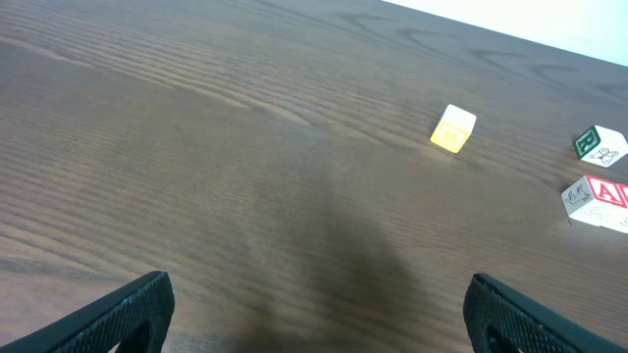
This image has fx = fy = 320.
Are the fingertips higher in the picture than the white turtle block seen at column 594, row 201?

no

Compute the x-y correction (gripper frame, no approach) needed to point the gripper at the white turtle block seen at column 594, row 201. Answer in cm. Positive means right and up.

+24.1, -6.7

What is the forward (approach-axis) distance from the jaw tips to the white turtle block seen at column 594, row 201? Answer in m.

0.166

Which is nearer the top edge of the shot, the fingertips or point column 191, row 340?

the fingertips

